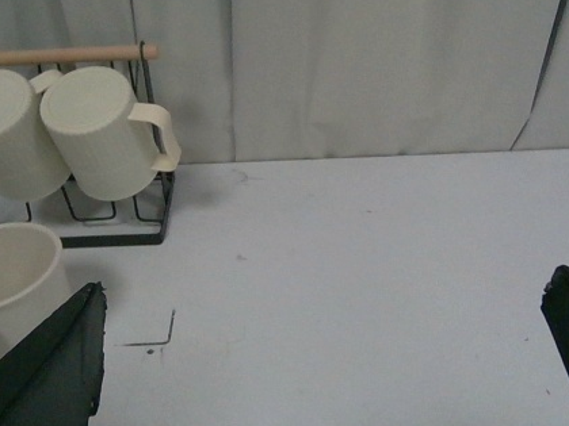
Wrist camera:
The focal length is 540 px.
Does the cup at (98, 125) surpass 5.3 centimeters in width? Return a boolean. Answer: true
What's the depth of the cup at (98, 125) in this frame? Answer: 16.6 inches
